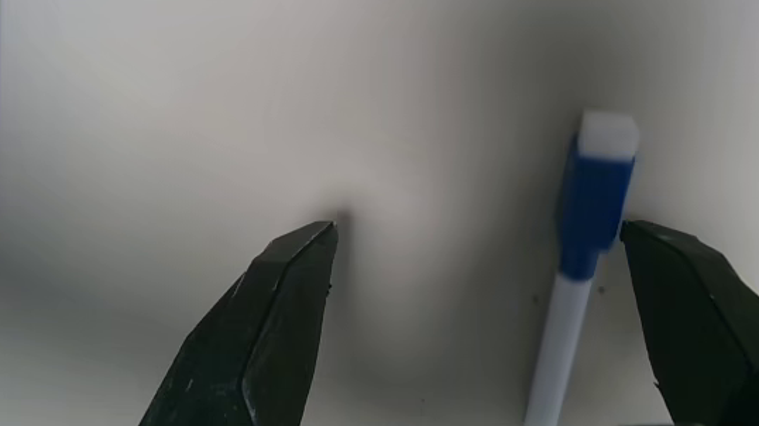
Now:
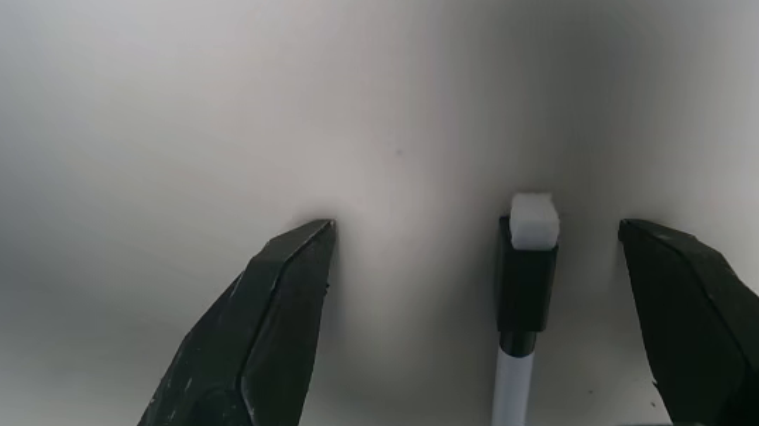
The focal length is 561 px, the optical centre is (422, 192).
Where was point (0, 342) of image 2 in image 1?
[429, 266]
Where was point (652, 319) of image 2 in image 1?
on the gripper
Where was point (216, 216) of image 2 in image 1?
[739, 128]
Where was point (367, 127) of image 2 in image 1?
out of view
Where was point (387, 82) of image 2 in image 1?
out of view
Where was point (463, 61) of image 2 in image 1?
out of view
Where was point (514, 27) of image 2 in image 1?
out of view
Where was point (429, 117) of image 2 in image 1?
out of view
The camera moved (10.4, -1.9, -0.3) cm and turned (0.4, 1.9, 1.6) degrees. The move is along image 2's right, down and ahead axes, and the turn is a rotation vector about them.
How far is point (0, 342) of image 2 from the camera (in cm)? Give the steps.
Same point in image 1: (429, 266)
Lens distortion: small
With the camera's turn undone = (429, 266) rotated by (-0.4, -1.9, -1.6) degrees = (413, 270)
Shift in x = 413 - 0 = 413 px
Pixels from centre = 413 - 422 = -9 px
Depth = (focal length × move right - pixels from centre × move ahead) / shift = (561 × 10.4 - (-9) × (-0.3)) / 413 = (5834.4 - 2.7) / 413 = 5831.7 / 413 = 14.1 cm
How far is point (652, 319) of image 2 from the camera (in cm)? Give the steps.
Same point in image 1: it moves with the camera, so can't triangulate
Depth by eye ≈ 10.6 cm
